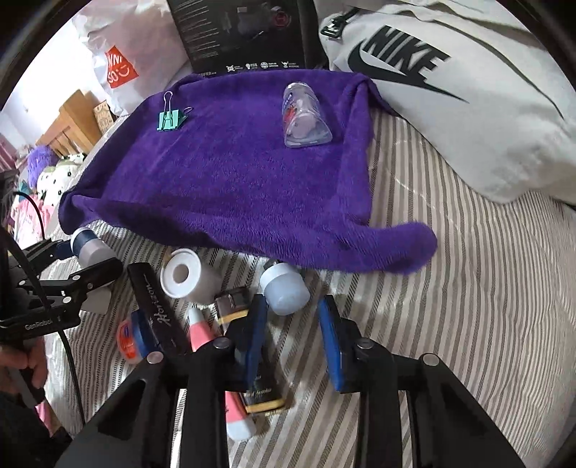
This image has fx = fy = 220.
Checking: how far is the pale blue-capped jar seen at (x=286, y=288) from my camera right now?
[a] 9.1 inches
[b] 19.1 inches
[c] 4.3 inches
[c] 4.3 inches

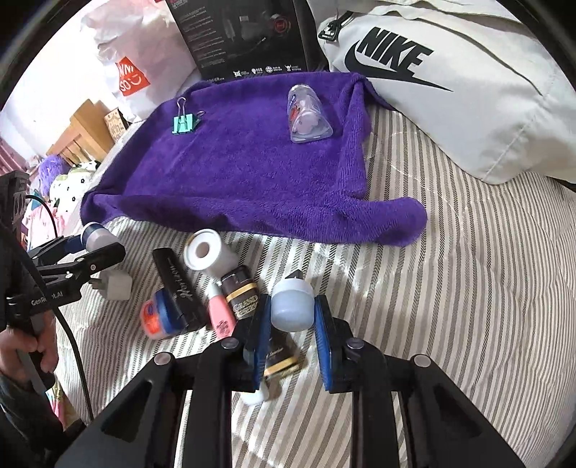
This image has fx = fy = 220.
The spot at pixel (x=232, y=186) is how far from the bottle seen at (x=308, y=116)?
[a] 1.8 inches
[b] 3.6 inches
[b] 3.6 inches

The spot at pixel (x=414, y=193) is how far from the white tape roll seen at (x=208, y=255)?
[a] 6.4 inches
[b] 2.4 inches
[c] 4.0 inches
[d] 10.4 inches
[a] 6.4 inches

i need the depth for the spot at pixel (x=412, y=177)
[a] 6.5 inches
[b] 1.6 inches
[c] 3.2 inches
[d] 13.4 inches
[a] 6.5 inches

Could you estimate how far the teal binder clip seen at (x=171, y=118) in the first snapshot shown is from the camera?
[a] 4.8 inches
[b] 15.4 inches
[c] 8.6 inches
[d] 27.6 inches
[c] 8.6 inches

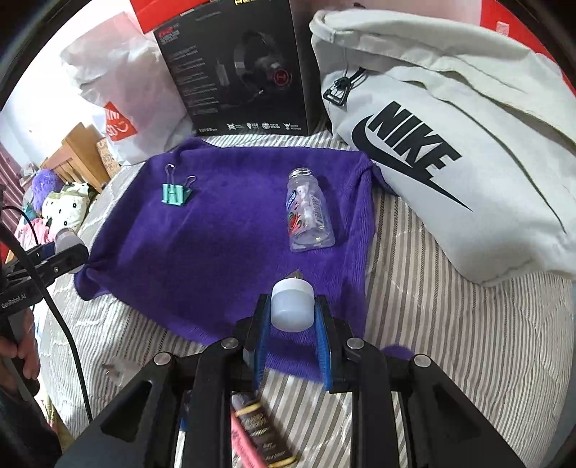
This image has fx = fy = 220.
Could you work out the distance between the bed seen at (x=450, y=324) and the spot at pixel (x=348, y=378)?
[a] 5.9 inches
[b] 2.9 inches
[a] 5.9 inches

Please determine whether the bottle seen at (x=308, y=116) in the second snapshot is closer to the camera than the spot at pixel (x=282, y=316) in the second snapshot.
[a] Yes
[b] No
[b] No

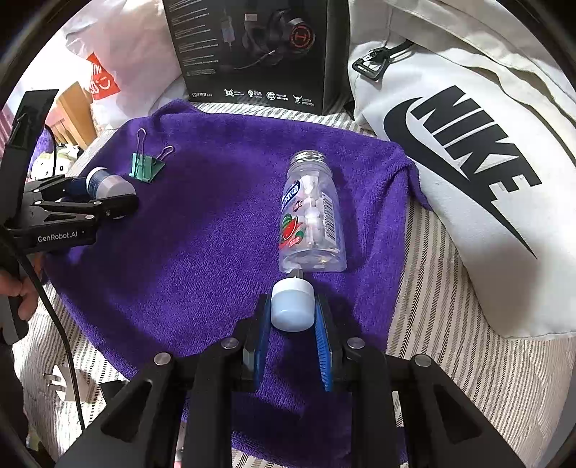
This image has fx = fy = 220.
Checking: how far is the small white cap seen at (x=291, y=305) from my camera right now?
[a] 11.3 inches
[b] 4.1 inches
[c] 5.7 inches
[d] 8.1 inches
[b] 4.1 inches

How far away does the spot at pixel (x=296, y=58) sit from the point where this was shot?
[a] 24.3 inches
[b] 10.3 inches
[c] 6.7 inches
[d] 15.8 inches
[c] 6.7 inches

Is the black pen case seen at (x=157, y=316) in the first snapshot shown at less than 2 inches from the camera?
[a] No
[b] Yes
[a] No

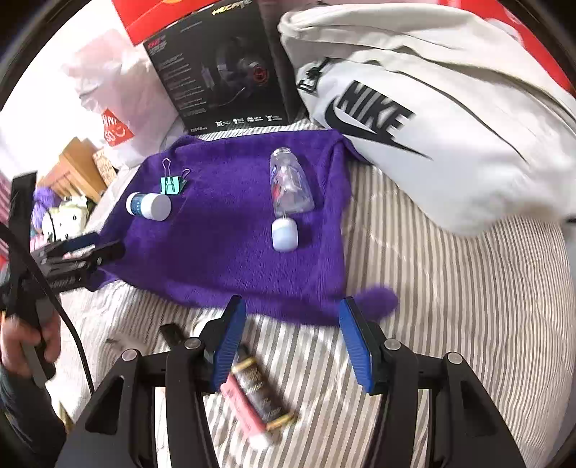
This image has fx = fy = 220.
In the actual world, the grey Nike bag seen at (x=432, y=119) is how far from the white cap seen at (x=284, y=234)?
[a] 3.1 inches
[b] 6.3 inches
[b] 6.3 inches

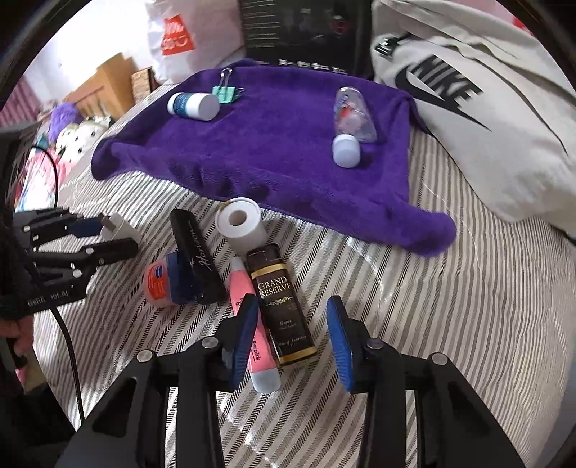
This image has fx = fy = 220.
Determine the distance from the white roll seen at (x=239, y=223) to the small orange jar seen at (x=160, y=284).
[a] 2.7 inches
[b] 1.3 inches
[a] 2.7 inches

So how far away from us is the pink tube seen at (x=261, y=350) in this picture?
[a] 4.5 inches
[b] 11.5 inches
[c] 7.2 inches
[a] 4.5 inches

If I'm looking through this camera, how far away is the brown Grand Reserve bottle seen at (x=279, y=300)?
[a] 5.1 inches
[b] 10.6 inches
[a] 5.1 inches

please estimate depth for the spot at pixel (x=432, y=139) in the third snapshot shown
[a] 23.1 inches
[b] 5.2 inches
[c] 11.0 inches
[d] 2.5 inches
[b] 5.2 inches

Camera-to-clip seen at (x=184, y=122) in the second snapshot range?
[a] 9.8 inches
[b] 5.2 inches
[a] 9.8 inches

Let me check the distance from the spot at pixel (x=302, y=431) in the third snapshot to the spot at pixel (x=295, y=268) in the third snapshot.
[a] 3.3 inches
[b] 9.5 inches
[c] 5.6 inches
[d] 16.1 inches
[c] 5.6 inches

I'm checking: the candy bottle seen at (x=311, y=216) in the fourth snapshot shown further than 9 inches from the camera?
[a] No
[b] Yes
[a] No

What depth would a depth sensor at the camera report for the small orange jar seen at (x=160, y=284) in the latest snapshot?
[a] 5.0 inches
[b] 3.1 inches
[a] 5.0 inches

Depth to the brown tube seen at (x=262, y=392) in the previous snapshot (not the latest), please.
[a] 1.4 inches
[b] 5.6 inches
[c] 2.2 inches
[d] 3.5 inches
[b] 5.6 inches

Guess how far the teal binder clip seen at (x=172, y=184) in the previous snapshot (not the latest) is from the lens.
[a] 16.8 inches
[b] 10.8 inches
[b] 10.8 inches

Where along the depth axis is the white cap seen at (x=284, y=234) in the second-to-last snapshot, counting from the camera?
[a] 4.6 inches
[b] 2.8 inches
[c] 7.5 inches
[c] 7.5 inches

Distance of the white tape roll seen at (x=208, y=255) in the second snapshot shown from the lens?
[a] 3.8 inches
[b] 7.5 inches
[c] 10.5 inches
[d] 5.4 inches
[d] 5.4 inches

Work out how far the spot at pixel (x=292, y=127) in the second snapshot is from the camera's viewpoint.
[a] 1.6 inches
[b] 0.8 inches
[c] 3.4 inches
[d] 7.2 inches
[d] 7.2 inches

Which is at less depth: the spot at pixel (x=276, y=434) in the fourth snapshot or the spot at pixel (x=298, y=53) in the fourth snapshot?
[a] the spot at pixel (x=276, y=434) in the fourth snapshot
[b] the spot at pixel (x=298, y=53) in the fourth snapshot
[a] the spot at pixel (x=276, y=434) in the fourth snapshot

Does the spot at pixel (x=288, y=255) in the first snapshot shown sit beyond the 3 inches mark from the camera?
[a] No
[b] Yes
[b] Yes

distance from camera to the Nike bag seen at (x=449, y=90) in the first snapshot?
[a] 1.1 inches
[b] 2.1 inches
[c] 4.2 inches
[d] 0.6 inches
[c] 4.2 inches

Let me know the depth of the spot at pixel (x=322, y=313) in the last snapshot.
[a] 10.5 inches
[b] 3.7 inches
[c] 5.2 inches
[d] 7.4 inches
[c] 5.2 inches

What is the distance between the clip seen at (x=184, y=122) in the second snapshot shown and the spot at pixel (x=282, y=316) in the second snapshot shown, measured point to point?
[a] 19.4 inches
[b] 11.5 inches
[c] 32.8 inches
[b] 11.5 inches

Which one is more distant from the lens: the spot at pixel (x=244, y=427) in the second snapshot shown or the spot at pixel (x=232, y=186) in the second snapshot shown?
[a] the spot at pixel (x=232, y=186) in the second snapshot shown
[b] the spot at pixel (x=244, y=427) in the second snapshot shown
[a] the spot at pixel (x=232, y=186) in the second snapshot shown

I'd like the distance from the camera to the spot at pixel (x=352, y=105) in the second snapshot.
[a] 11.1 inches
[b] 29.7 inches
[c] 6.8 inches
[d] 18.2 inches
[c] 6.8 inches

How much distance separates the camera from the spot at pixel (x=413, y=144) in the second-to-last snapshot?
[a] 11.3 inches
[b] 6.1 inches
[b] 6.1 inches

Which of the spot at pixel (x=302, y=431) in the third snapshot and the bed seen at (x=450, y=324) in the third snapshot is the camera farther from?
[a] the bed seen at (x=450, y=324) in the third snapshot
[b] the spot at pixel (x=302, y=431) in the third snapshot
[a] the bed seen at (x=450, y=324) in the third snapshot

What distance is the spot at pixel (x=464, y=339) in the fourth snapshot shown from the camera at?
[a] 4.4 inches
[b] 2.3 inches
[a] 4.4 inches

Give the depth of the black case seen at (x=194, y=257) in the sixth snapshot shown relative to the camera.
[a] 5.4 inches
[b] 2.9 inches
[a] 5.4 inches

